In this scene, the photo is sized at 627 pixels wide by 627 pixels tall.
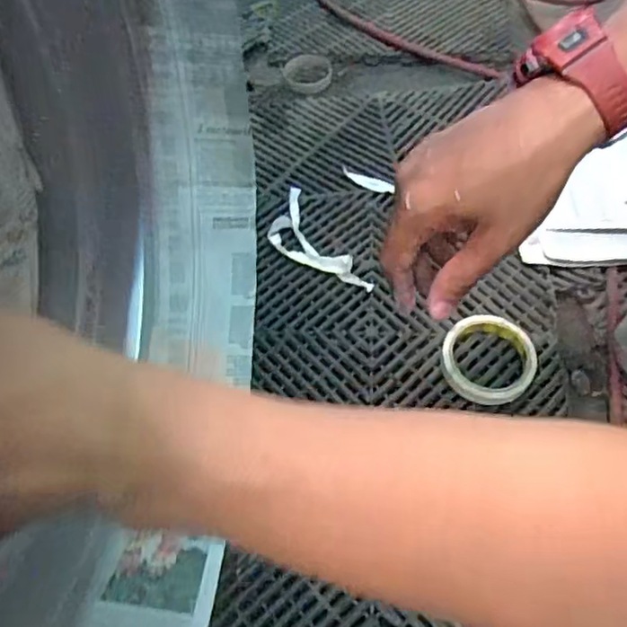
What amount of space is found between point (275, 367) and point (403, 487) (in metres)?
0.463

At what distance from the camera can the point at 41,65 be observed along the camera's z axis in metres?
0.427

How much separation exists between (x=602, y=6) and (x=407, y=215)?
93.9 cm

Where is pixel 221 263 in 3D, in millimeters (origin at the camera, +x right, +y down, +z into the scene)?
(-76, -41, 514)

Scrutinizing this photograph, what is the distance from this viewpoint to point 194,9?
423 mm

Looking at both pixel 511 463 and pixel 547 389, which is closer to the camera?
pixel 511 463

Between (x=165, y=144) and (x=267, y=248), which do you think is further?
(x=267, y=248)

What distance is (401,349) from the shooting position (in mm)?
679

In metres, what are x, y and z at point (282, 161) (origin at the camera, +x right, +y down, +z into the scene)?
(-0.043, -0.210, 0.861)

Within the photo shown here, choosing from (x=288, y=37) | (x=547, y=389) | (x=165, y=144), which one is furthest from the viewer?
(x=288, y=37)

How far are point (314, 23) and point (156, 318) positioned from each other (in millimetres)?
752

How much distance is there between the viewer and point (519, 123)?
0.350 metres

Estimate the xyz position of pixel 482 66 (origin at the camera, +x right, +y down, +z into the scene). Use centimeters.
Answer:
(26.6, -38.8, 98.1)

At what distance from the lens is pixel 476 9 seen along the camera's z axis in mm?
1066

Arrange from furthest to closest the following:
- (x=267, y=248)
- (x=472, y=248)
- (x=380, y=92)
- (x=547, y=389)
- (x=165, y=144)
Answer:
1. (x=380, y=92)
2. (x=267, y=248)
3. (x=547, y=389)
4. (x=165, y=144)
5. (x=472, y=248)

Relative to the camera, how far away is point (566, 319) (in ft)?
2.305

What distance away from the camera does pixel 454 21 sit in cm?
105.2

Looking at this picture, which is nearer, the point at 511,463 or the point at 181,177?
the point at 511,463

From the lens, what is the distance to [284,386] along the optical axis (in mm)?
662

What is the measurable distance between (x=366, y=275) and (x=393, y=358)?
113 millimetres

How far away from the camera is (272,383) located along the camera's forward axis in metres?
0.663

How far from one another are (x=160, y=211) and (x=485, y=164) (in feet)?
0.884

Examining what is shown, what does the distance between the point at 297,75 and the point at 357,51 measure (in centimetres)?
11.2
